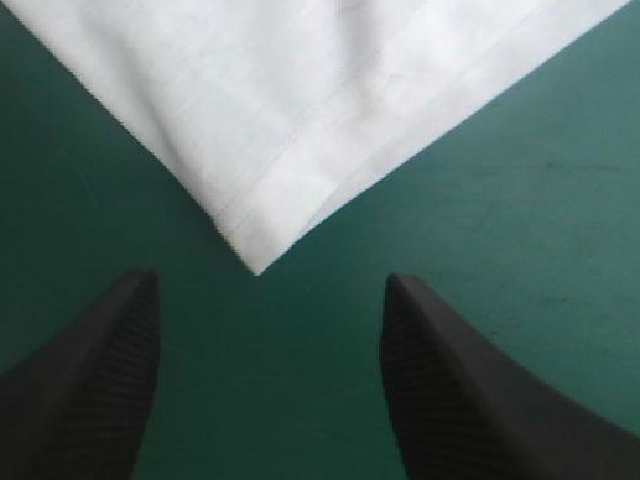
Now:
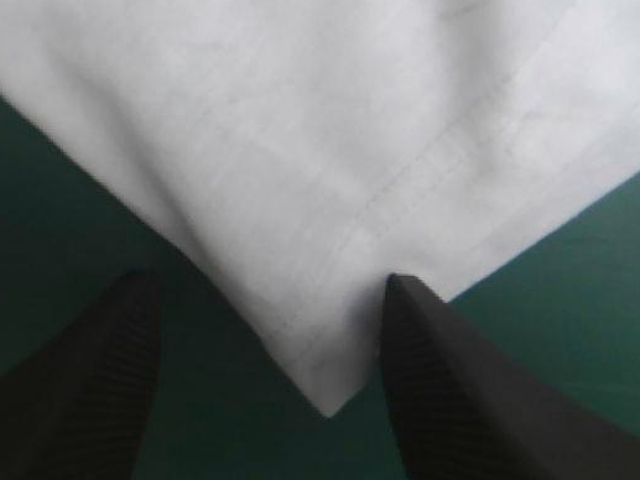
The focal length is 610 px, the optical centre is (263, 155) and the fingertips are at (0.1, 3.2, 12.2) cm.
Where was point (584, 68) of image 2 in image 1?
[428, 48]
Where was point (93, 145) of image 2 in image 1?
[106, 79]
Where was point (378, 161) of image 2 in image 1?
[298, 104]
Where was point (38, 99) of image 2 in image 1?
[71, 46]
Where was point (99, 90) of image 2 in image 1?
[113, 41]
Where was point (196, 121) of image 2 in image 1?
[177, 64]
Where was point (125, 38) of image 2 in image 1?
[133, 7]
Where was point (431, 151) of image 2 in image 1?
[333, 99]
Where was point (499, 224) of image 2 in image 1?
[376, 150]
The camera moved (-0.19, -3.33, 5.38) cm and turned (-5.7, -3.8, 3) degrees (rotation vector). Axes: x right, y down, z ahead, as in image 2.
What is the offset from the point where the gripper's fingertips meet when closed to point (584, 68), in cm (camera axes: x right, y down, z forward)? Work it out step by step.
Match in image 1: (428, 48)
Lens distortion: small
Corrected for the turn = (428, 48) rotated by (5.7, 3.8, -3) degrees = (469, -29)
Disparity in x = 469 - 584 = -115 px
Pixels from centre = 469 - 263 = 206 px
Depth = (focal length * move right - pixels from centre * move ahead) / disparity = (610 * (-0.19) - 206 * 5.38) / (-115) = (-115.9 - 1108.28) / (-115) = -1224.18 / (-115) = 10.6 cm
Right of the camera = (x - centre x) * depth / focal length = (584 - 263) * 10.6 / 610 = 5.6 cm
Down from the camera = (y - centre y) * depth / focal length = (68 - 155) * 10.6 / 610 = -1.5 cm
Offset = (right, down, depth) - fingertips = (5.6, -1.5, 10.6) - (0.1, 3.2, 12.2) = (5.5, -4.7, -1.6) cm
Between the fingers? no
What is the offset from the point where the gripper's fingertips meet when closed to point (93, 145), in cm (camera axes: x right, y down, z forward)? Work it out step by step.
Match in image 1: (106, 79)
Lens distortion: small
Corrected for the turn = (106, 79) rotated by (5.7, 3.8, -3) degrees = (141, 25)
Disparity in y = 25 - 145 = -120 px
Pixels from centre = 25 - 155 = -130 px
Depth = (focal length * move down - pixels from centre * move ahead) / disparity = (610 * (-3.33) - (-130) * 5.38) / (-120) = (-2031.3 - (-699.4)) / (-120) = -1331.9 / (-120) = 11.1 cm
Right of the camera = (x - centre x) * depth / focal length = (93 - 263) * 11.1 / 610 = -3.1 cm
Down from the camera = (y - centre y) * depth / focal length = (145 - 155) * 11.1 / 610 = -0.2 cm
Offset = (right, down, depth) - fingertips = (-3.1, -0.2, 11.1) - (0.1, 3.2, 12.2) = (-3.2, -3.4, -1.1) cm
Between the fingers? no
